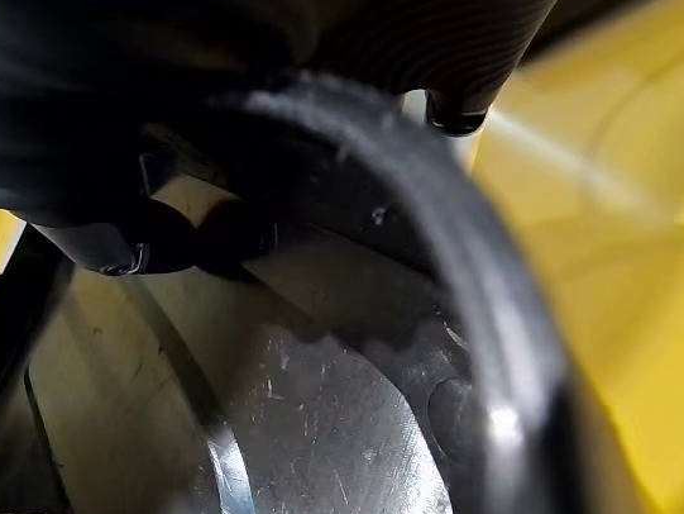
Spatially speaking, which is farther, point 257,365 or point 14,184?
point 257,365

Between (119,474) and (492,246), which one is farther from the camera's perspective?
(119,474)

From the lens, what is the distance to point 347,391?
0.257 feet

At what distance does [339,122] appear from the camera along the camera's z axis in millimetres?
78

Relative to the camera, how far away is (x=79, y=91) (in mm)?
52

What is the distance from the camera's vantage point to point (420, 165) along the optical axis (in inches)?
3.06

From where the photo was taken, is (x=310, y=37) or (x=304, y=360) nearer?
(x=310, y=37)

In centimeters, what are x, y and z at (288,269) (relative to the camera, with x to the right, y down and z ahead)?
(-1.2, 0.3, 9.3)

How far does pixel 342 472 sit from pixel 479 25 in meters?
0.083

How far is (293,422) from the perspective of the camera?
3.30 inches

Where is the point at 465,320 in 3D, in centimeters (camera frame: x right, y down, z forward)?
(2.1, 1.1, 6.8)

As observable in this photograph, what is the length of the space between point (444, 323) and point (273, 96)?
0.050 m

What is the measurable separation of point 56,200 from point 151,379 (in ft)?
0.201

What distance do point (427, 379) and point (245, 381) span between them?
0.045 m

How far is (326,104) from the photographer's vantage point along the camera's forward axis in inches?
2.97

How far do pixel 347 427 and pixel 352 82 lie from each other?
65mm

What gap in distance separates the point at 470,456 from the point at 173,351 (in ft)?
0.268

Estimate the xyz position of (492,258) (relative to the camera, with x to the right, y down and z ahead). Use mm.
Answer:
(26, 0, 69)

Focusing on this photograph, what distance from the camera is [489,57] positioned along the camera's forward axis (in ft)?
0.251

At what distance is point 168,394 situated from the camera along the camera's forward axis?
10.5 centimetres

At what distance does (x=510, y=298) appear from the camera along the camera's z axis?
66 millimetres
